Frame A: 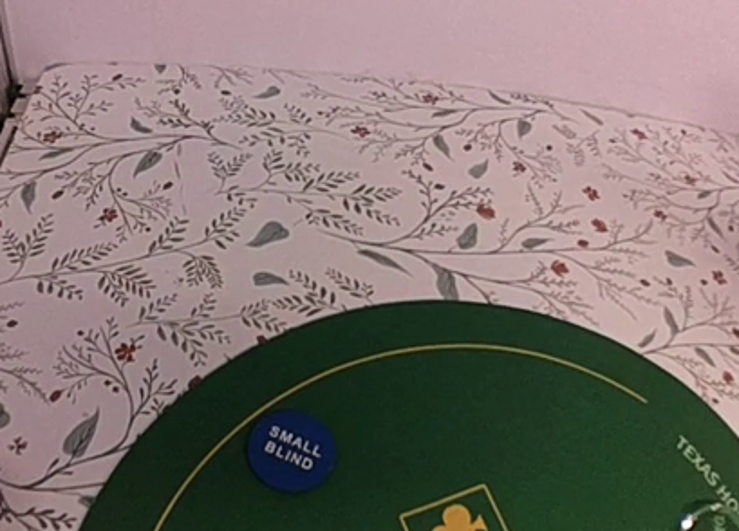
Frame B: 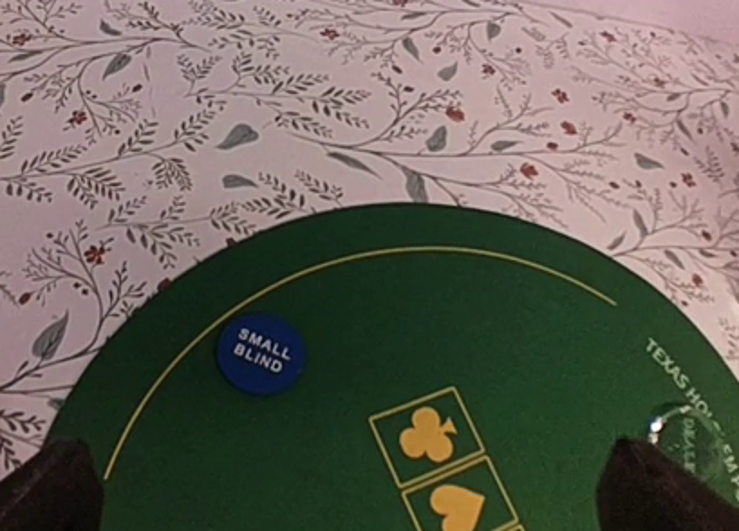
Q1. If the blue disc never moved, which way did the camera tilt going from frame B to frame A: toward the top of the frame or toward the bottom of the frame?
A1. toward the top of the frame

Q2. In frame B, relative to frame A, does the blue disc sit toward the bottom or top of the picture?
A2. top

